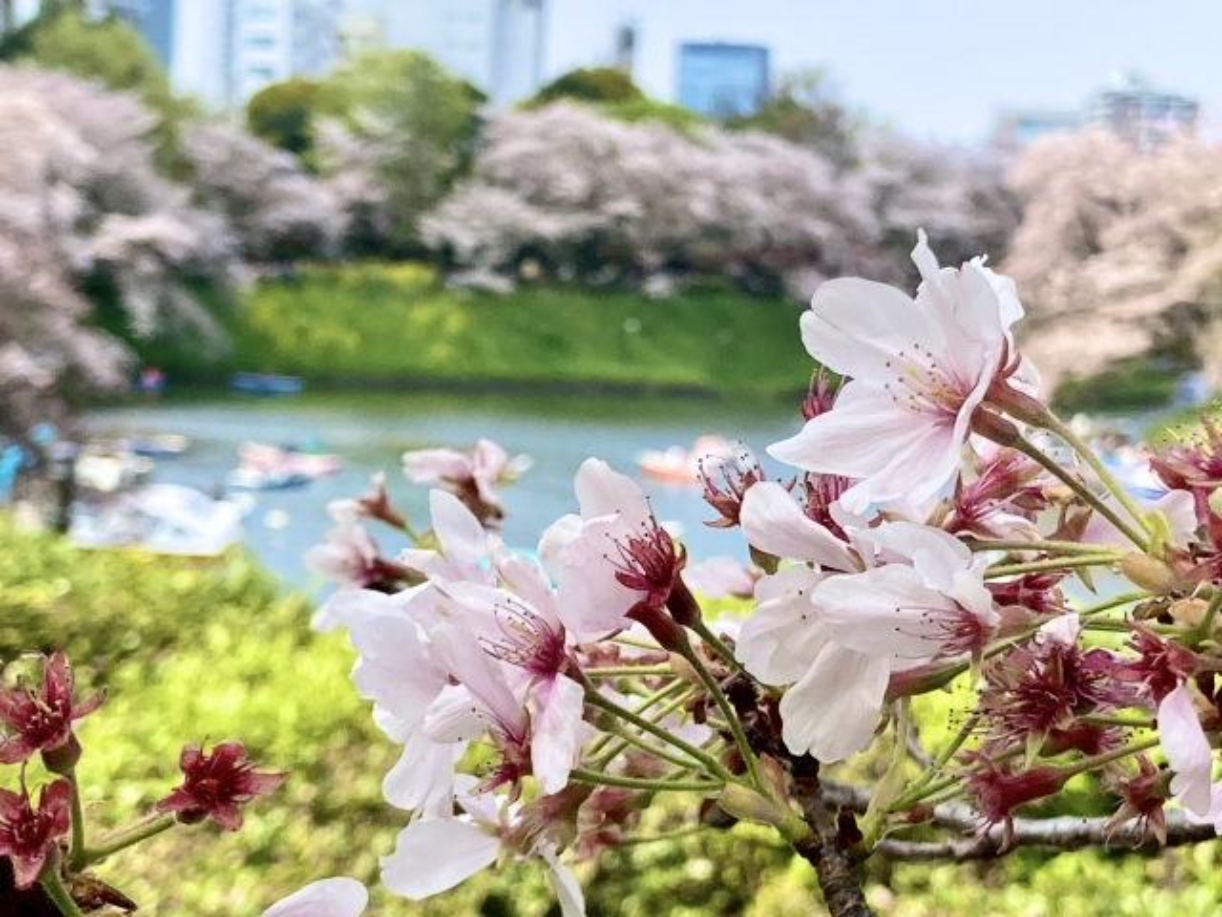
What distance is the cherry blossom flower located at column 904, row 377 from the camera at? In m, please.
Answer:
~0.204 m
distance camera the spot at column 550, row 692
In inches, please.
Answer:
~8.1 in
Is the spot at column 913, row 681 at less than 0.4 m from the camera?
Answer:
yep
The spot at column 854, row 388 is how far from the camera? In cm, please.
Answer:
~20.4 cm
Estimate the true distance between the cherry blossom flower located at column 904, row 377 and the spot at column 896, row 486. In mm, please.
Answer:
~15 mm
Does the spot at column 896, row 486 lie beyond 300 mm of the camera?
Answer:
nope
